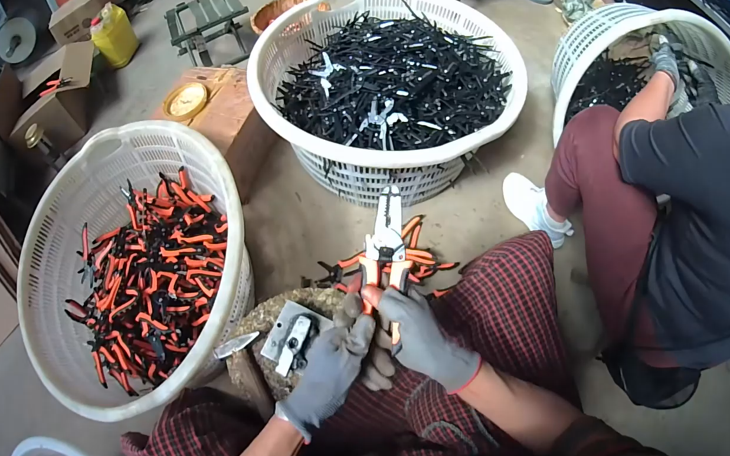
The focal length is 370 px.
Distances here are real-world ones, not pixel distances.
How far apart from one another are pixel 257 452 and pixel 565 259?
885 mm

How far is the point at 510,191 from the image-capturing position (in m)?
0.959

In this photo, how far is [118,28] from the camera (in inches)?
47.23

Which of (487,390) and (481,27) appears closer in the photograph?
(487,390)

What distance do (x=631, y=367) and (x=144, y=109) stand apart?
1660 millimetres

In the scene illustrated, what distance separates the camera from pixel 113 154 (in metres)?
0.753

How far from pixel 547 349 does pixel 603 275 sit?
8.76 inches

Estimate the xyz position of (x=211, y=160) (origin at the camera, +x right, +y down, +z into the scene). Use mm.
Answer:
(-305, -130, 664)

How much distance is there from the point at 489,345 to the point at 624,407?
2.100 ft

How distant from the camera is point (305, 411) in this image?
314 mm

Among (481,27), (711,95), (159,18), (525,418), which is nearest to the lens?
(525,418)

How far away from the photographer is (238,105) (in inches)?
33.95

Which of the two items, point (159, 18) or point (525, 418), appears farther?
point (159, 18)

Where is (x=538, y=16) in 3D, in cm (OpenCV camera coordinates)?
(80.4, -101.9, 138.1)

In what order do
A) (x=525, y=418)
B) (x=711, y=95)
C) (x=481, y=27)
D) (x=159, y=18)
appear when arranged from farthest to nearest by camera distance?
(x=159, y=18) > (x=481, y=27) > (x=711, y=95) > (x=525, y=418)

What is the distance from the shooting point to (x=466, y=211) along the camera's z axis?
97.4 cm

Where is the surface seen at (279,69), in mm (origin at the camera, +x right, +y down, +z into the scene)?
(-242, -423, 904)

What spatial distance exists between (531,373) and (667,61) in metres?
0.619

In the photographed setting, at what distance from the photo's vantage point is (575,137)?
56.5 centimetres

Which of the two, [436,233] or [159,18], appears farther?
[159,18]

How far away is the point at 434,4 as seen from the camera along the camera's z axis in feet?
2.988

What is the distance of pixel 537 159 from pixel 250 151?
0.839m

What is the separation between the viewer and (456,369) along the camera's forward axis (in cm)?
34.2
